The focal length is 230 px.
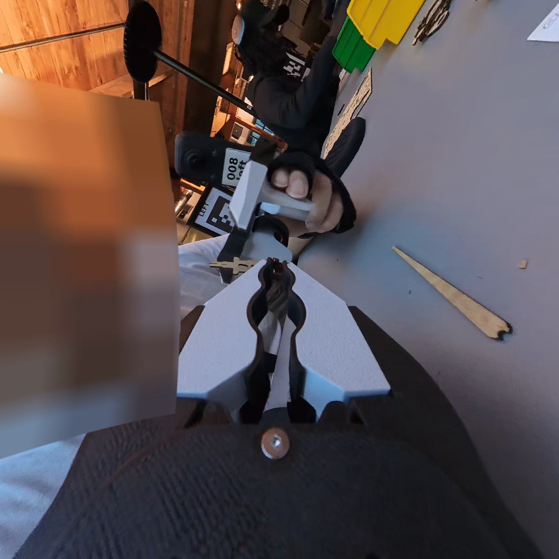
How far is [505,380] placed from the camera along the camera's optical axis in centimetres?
9.2

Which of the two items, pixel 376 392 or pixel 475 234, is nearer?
pixel 376 392

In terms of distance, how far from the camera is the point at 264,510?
1.63 inches

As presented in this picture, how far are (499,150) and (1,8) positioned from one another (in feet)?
12.544

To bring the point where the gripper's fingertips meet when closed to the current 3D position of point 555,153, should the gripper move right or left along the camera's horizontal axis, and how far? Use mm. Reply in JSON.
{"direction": "right", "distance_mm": 129}

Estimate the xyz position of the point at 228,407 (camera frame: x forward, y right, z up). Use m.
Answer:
(0.070, -0.015, -0.038)

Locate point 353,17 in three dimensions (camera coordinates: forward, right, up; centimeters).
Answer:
(39.1, 12.3, 43.7)

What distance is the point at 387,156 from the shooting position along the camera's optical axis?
0.273m

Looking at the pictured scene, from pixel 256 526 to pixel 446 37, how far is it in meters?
0.418

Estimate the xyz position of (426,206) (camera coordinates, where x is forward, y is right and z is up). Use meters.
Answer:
(0.175, 0.110, 0.054)

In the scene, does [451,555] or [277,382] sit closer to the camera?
[451,555]

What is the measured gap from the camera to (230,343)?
7.9 centimetres

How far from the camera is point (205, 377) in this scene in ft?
0.222

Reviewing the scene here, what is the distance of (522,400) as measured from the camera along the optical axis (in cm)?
8.5

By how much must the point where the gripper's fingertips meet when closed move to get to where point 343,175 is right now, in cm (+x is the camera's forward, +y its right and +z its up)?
(25.0, 11.2, 16.6)

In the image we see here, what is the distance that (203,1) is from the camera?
3.853 m

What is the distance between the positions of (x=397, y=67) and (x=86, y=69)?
14.413 ft

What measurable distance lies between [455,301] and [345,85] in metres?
1.057

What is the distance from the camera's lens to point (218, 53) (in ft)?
14.891

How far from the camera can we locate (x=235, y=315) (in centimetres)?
9.0

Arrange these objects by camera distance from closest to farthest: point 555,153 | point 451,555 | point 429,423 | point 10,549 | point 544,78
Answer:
point 451,555 < point 429,423 < point 555,153 < point 544,78 < point 10,549

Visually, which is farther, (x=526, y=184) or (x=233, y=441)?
(x=526, y=184)

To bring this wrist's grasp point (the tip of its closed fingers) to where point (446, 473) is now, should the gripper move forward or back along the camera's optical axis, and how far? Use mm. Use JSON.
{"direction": "back", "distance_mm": 104}

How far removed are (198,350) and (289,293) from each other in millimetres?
47

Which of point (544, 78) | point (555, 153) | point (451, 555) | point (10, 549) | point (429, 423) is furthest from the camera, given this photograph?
point (10, 549)

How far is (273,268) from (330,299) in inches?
1.79

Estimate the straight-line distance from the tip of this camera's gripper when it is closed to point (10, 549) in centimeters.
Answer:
32.8
